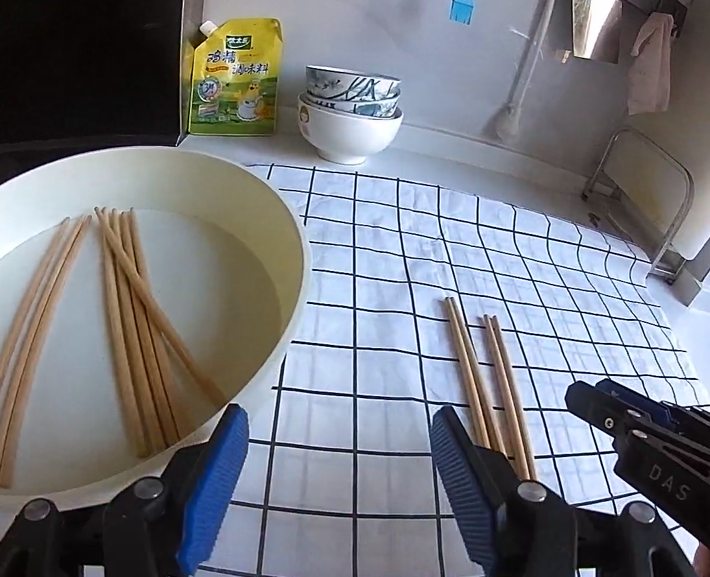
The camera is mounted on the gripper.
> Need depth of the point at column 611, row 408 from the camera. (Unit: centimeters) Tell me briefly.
It's roughly 15.9 centimeters from the lens.
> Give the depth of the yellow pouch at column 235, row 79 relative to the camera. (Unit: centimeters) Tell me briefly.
Maybe 48.7 centimeters.
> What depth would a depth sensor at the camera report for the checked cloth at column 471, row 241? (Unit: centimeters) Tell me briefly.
Close to 41.5 centimeters.
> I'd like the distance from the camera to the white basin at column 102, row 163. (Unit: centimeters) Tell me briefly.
Estimated at 27.5 centimeters.
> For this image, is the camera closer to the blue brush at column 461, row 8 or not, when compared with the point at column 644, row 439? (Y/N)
N.
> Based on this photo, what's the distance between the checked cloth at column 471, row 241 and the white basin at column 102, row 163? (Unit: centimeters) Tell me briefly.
Around 37.0 centimeters, point to point.
